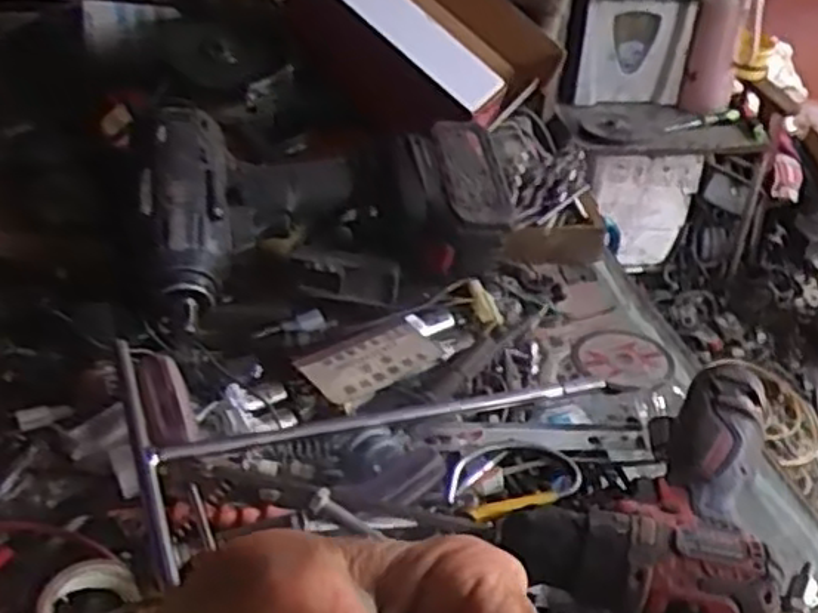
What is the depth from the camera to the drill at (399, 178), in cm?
66.2
